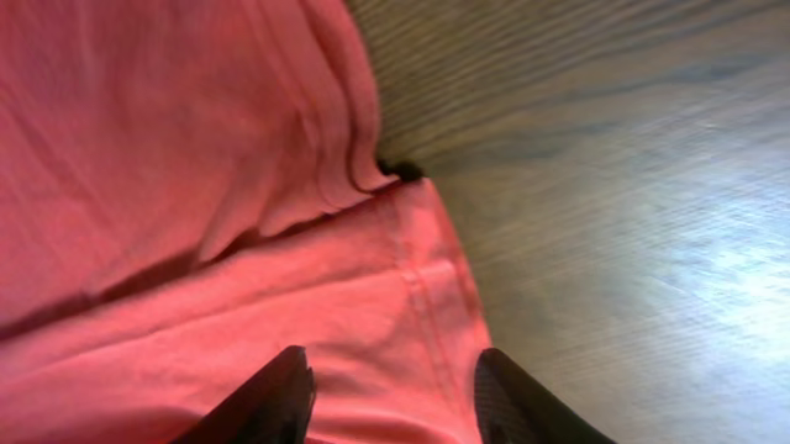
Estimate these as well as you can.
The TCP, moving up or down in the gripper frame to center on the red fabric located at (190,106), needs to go 1.9 inches up.
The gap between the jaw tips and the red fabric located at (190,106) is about 4.6 inches.
